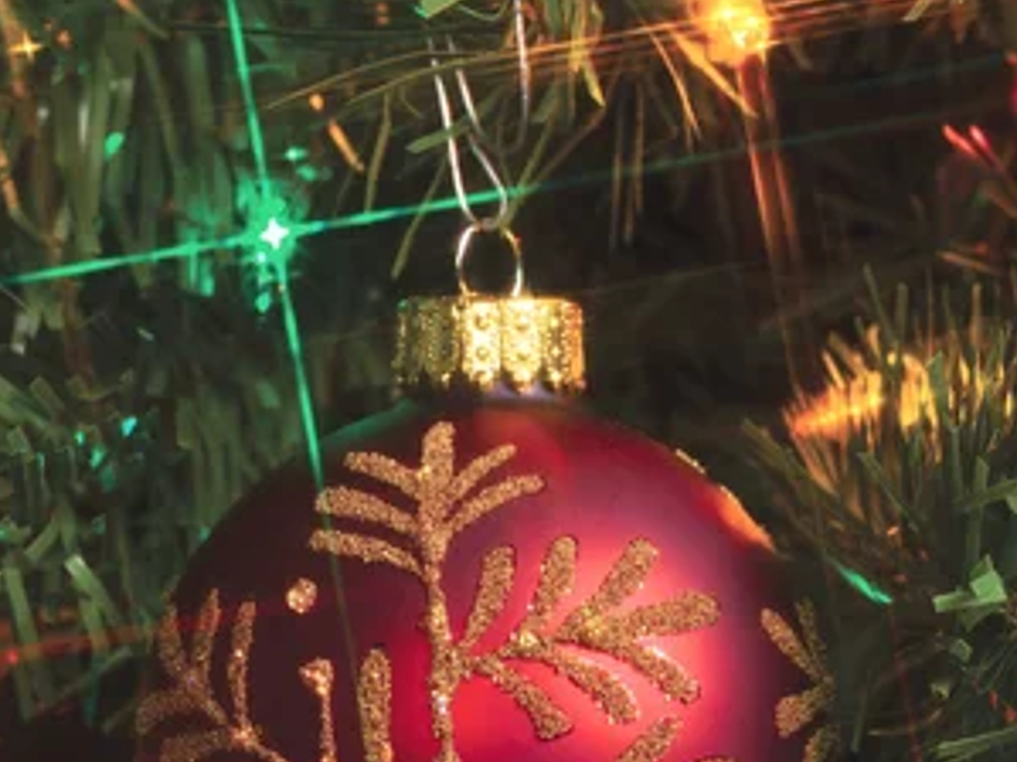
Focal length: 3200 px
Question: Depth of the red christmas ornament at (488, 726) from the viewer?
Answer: 295 mm, roughly.

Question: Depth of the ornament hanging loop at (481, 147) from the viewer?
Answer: 319 mm, roughly.

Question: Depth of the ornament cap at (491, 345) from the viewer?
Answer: 314 mm, roughly.

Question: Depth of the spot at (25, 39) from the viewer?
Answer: 336 mm, roughly.

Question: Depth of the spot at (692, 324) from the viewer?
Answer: 373 mm, roughly.

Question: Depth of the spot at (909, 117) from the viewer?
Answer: 366 mm, roughly.

